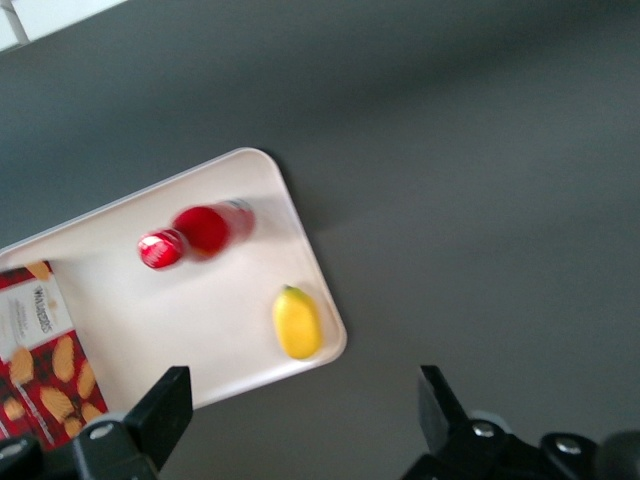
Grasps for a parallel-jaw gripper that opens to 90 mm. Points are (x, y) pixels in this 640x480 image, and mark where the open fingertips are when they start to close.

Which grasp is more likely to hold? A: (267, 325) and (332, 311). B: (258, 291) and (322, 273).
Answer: A

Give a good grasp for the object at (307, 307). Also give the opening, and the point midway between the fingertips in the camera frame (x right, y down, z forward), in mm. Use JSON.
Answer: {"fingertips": [[271, 323], [327, 309]], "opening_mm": 68, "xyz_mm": [-29, 88, 447]}

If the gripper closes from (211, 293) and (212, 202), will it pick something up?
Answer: No

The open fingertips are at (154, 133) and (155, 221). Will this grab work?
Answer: No

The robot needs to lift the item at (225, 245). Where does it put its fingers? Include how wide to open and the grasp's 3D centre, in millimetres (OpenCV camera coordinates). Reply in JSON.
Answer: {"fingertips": [[173, 208], [200, 269]], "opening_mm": 49, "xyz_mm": [-102, -1, 287]}

